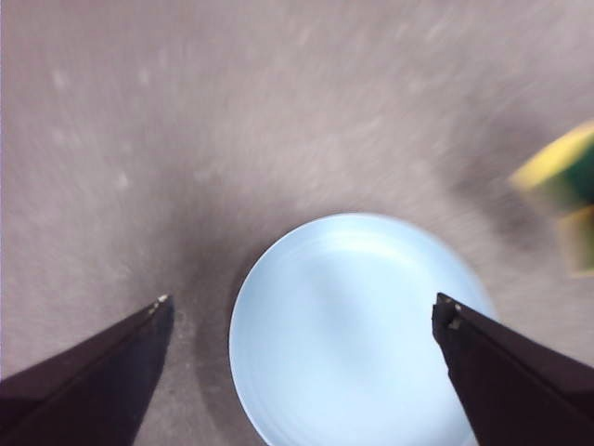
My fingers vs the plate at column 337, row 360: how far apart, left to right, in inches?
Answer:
1.0 inches to the right
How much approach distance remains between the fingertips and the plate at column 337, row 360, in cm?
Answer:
14.8 centimeters
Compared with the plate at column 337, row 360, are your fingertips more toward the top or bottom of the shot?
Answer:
top
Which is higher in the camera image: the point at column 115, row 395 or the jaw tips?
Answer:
the jaw tips
